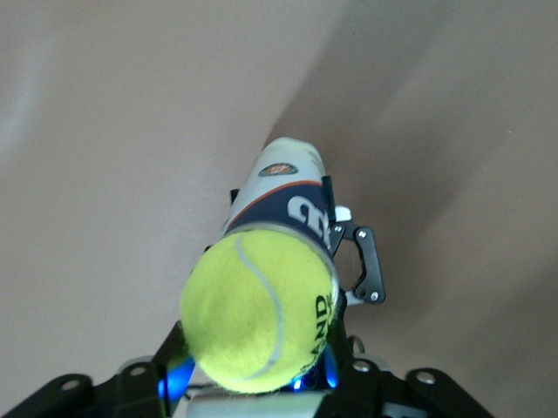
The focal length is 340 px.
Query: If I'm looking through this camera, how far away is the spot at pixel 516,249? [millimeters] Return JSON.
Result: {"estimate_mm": 397}
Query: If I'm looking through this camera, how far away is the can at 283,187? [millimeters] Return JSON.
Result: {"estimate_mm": 198}
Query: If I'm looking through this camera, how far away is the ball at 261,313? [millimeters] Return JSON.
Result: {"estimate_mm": 131}
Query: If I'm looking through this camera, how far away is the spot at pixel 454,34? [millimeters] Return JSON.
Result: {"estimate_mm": 303}
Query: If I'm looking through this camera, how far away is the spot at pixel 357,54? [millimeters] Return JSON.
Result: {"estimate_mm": 315}
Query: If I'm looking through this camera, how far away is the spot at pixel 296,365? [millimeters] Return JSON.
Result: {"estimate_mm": 135}
